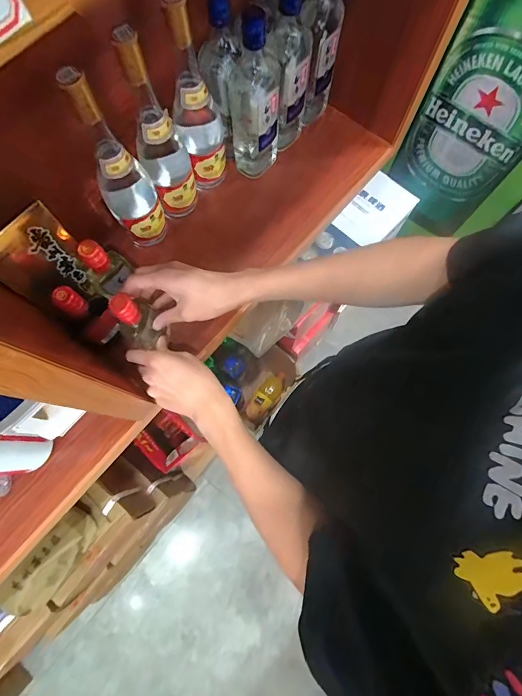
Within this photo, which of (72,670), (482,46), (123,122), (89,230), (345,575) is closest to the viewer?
(345,575)

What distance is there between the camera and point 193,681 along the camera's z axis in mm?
1340

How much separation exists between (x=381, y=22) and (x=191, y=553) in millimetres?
1712

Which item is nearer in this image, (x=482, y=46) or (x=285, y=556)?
(x=285, y=556)

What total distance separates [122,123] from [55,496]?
21.80 inches

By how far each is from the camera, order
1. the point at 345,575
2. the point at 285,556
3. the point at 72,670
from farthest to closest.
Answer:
the point at 72,670 > the point at 285,556 > the point at 345,575

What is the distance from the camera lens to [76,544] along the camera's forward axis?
74.3 cm

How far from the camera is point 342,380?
0.408 m

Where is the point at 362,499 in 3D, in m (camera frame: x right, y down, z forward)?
(0.087, 0.130, 0.310)

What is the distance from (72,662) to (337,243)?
175.2 cm

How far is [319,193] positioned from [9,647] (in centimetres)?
115.6

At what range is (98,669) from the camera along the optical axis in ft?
4.343

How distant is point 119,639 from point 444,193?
2094 mm

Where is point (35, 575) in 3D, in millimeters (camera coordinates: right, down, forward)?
(-427, 431, 686)

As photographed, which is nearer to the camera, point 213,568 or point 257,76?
point 257,76

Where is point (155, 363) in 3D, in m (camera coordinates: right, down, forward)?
(-0.138, 0.020, 0.474)

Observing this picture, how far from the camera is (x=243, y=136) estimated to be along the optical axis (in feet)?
1.951

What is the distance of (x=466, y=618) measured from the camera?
0.183 m

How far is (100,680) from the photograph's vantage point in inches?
51.30

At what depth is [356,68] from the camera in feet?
2.253

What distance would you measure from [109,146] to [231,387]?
3.149ft

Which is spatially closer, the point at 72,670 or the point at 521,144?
the point at 521,144

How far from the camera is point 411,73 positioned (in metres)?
0.669
